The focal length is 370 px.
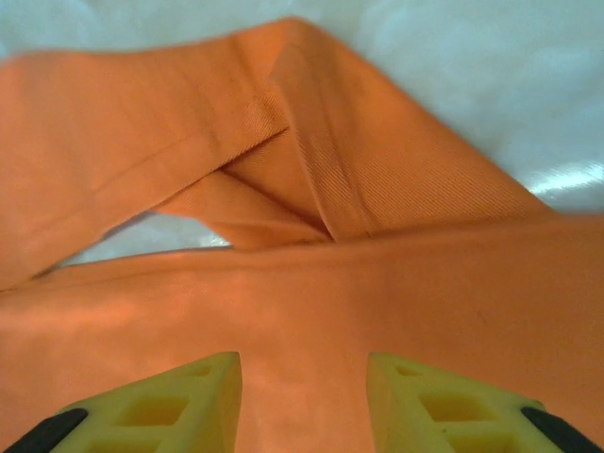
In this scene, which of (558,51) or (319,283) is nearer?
(558,51)

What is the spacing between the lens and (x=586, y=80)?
15.5cm

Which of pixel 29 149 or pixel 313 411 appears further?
pixel 29 149

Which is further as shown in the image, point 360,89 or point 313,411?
point 313,411

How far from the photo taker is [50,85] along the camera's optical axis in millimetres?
265

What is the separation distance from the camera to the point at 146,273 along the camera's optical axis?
25.3 cm

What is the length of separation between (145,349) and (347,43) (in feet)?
0.776

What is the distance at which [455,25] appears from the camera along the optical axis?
170mm

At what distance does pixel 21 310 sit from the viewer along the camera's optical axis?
308 millimetres

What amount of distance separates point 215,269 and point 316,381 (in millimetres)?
91

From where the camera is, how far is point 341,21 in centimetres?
18.7

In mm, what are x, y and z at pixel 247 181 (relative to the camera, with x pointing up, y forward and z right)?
(28, 211, -31)

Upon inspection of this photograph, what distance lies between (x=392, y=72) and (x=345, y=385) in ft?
0.551

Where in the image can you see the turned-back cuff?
(311, 160)

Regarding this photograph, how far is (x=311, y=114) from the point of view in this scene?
0.590ft

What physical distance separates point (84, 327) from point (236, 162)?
187 mm

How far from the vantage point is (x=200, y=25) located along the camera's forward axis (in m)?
0.216

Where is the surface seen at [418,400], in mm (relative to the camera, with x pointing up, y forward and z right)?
(-31, 67, 21)
